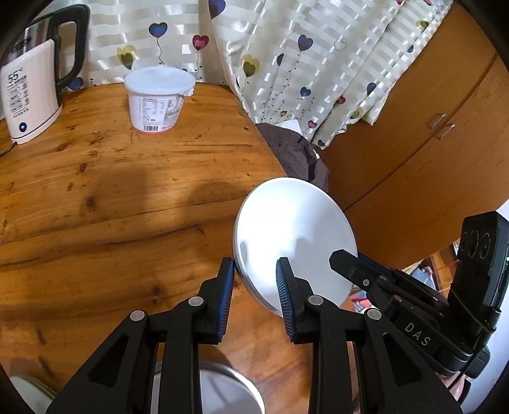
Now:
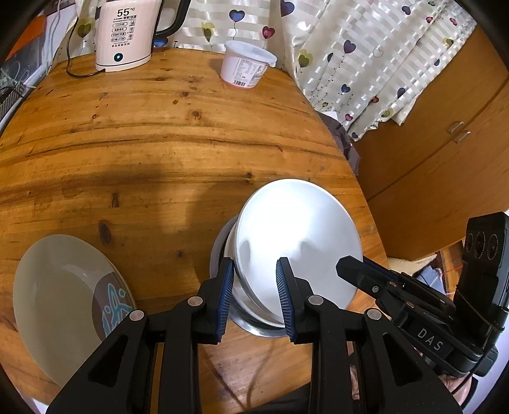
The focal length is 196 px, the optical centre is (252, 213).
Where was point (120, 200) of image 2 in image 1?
[44, 336]
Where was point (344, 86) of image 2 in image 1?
[303, 89]
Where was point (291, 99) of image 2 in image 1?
[228, 129]
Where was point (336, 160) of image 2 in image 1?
hidden
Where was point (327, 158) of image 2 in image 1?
hidden
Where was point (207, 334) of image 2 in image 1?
on the gripper
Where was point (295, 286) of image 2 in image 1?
on the gripper
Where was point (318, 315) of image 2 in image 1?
on the gripper
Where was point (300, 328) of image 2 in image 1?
on the gripper
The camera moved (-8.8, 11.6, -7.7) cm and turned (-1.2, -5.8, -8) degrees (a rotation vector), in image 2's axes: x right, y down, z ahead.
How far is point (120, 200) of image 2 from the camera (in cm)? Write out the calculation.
Same point in image 1: (44, 336)
Lens distortion: too large to triangulate
Estimated depth ≈ 18.0 cm
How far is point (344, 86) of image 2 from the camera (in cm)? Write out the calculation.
Same point in image 1: (303, 89)
Lens distortion: too large to triangulate
Estimated depth ≈ 69.9 cm
